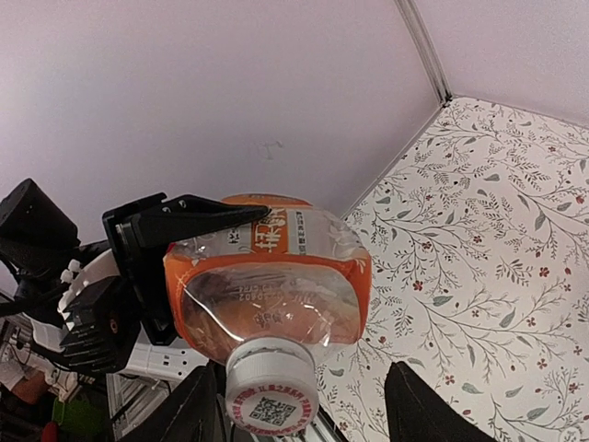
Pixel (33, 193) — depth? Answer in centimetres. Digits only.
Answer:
16.4
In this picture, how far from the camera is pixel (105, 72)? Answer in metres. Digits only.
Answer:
0.382
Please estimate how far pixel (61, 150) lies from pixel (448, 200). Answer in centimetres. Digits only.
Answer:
67.3
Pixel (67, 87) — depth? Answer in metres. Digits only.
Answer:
0.360
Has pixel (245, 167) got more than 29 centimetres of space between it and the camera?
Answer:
Yes
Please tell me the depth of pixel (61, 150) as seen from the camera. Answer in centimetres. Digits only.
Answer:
39.1
